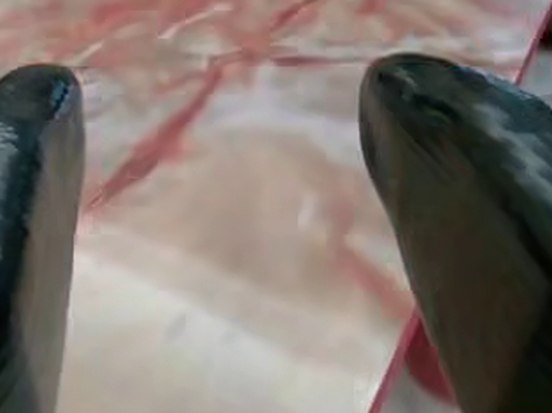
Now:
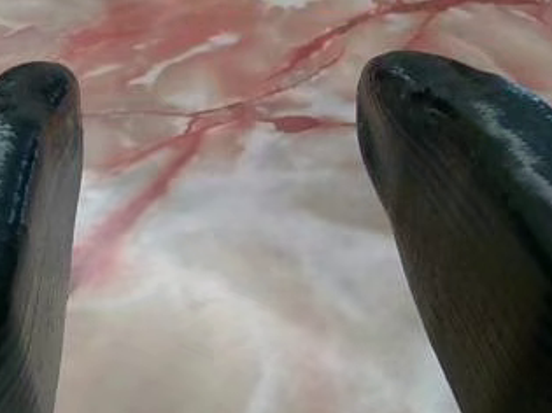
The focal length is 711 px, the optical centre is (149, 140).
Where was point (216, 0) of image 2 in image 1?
out of view
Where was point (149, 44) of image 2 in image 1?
[161, 13]
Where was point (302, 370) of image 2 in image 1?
[330, 198]
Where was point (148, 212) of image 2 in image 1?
[195, 119]
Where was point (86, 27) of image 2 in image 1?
[103, 2]
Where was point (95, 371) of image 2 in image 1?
[188, 209]
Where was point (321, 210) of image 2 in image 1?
[322, 112]
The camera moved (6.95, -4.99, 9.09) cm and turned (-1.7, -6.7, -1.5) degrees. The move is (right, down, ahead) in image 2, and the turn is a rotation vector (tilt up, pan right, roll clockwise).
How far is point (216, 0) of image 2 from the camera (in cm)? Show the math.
In image 1: out of view, so can't triangulate
Depth by eye ~ 44.9 cm
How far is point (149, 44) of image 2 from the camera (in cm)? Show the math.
In image 1: (161, 13)
Lens distortion: small
With the camera's turn undone = (161, 13) rotated by (1.7, 6.7, 1.5) degrees = (249, -9)
Disparity in x = 249 - 149 = 100 px
Pixels from centre = 249 - 149 = 100 px
Depth = (focal length * move right - pixels from centre * move ahead) / disparity = (711 * 6.95 - 100 * 9.09) / 100 = (4941.45 - 909) / 100 = 4032.45 / 100 = 40.3 cm
